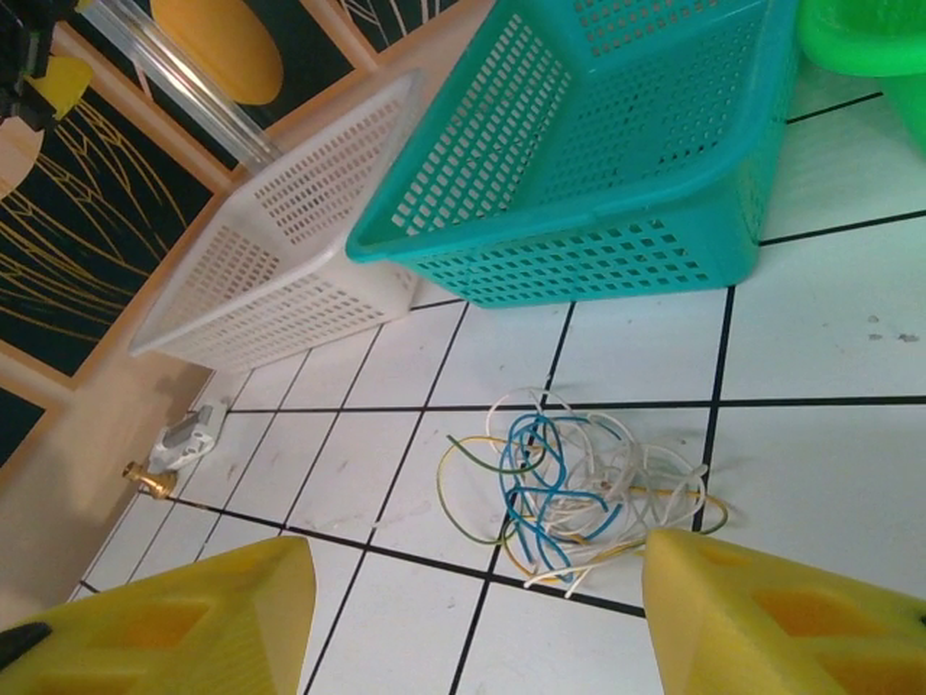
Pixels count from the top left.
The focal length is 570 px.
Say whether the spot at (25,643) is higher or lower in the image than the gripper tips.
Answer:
lower
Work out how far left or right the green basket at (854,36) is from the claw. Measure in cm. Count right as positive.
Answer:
14.6
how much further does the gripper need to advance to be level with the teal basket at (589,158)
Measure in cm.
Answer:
40.7
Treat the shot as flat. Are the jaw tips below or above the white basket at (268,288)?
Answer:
below
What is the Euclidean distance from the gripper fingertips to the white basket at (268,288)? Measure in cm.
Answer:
37.8
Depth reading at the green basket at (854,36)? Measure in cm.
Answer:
21.5
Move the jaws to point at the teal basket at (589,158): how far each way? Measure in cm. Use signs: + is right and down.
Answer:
[9.7, -0.9]
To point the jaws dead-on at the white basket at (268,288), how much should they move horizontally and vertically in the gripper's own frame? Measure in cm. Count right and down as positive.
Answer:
[-15.0, 7.6]
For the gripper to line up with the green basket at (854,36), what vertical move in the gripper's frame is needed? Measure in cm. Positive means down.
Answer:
-8.4
